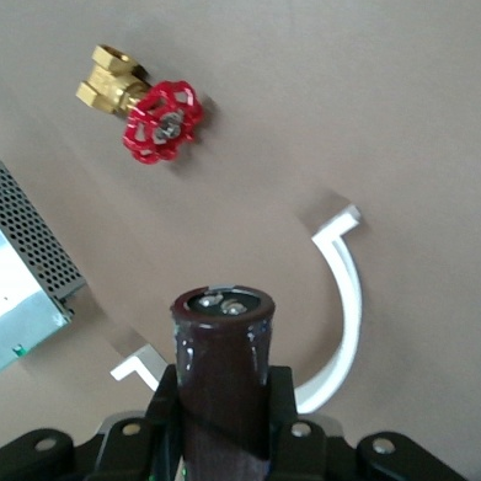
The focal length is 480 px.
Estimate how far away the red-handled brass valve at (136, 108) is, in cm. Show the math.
Real size ~ 7.2 cm
Opposite edges: (81, 83), (192, 135)
Apparent size = sqrt((192 - 81)**2 + (135 - 83)**2) = 123 px
Distance = focal length * real size / apparent size = 480 * 7.2 / 123 = 28.1 cm
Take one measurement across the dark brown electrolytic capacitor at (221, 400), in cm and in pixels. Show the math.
Real size ~ 2.5 cm
Opposite edges: (180, 400), (267, 400)
Apparent size = 267 - 180 = 87 px
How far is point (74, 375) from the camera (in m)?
0.368
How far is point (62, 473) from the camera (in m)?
0.107
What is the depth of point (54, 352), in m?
0.367
